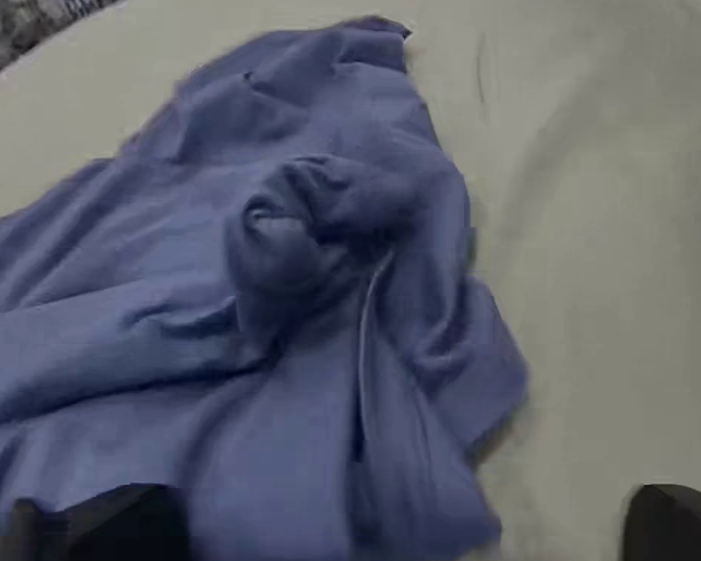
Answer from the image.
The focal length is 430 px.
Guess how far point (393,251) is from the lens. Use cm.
14.4 cm
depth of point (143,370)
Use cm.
13.2 cm
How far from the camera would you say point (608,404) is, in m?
0.113 m
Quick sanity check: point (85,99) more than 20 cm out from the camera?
yes
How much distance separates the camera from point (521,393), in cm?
11.9 cm
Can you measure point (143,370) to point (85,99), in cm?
36.9 cm
